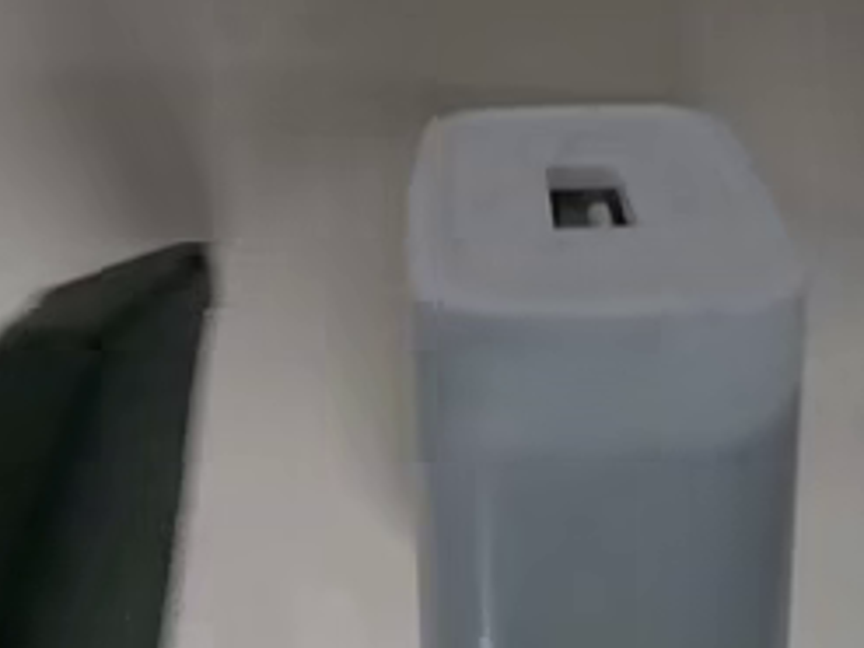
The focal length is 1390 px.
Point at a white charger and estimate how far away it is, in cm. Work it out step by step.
Location: (603, 534)
Opposite edges: (421, 537), (792, 537)
Size in pixels = 792 − 421 = 371 px
Physical size ≈ 2.2 cm
Distance from the camera = focal length × physical size ÷ size in pixels = 1390 × 2.2 ÷ 371 = 8.2 cm
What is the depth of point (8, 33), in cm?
10.0
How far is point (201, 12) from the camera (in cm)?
9.9
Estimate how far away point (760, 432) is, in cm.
8.0
